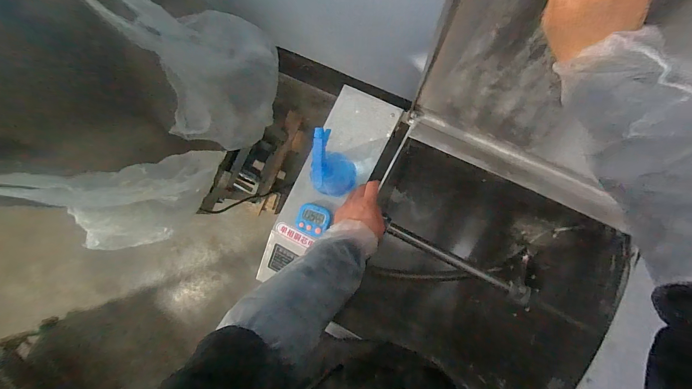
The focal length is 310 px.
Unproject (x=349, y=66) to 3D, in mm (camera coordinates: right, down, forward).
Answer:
(12, -504, 1226)

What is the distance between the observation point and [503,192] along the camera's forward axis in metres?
0.951

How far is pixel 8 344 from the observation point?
1.554 m

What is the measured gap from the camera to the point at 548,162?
589 mm

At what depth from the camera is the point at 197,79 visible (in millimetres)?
761

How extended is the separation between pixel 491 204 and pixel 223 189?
971 millimetres

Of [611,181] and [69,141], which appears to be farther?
[69,141]

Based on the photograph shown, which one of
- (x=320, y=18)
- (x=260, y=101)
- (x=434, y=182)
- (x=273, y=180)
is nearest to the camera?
(x=260, y=101)

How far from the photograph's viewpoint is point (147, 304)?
175.5 centimetres

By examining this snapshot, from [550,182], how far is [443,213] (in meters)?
0.477

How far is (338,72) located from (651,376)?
1.237 meters

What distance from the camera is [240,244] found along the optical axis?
1678mm

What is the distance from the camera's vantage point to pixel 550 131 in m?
0.549

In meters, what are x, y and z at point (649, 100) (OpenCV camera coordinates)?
(0.290, -0.090, 0.298)

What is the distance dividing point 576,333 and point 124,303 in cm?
207.0

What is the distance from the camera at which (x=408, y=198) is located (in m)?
1.046

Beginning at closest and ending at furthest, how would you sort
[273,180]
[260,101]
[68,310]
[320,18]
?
[260,101]
[320,18]
[273,180]
[68,310]

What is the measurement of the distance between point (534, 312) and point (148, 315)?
1.878m

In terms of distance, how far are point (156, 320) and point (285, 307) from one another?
5.754 ft

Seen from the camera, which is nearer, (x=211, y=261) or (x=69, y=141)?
(x=69, y=141)

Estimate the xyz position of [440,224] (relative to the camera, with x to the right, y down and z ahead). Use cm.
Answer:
(31.8, 10.3, 105.4)

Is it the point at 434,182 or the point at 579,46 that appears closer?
the point at 579,46

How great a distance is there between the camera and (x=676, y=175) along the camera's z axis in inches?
10.96
